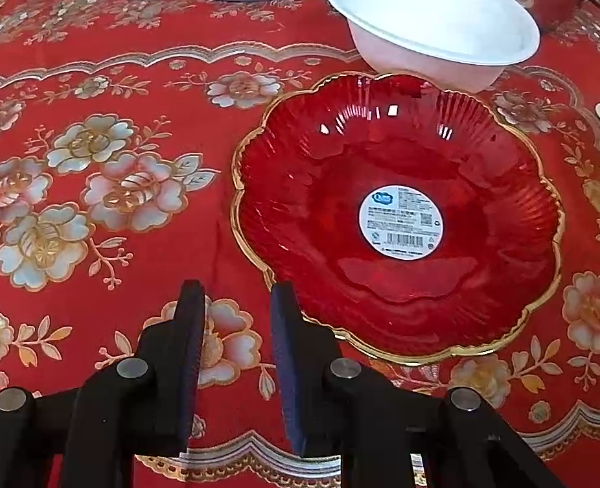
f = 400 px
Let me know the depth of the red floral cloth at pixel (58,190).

About 8.0 in.

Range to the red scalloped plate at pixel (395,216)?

About 7.7 in.

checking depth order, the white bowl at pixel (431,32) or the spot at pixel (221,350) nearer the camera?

The spot at pixel (221,350).

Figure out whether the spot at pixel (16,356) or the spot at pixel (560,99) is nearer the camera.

The spot at pixel (16,356).

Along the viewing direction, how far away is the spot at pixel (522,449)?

About 2.4 in.

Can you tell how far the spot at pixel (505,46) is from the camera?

About 9.1 in.

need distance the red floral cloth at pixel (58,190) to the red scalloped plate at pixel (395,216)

About 7.5 in.

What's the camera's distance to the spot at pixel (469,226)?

About 7.6 in.

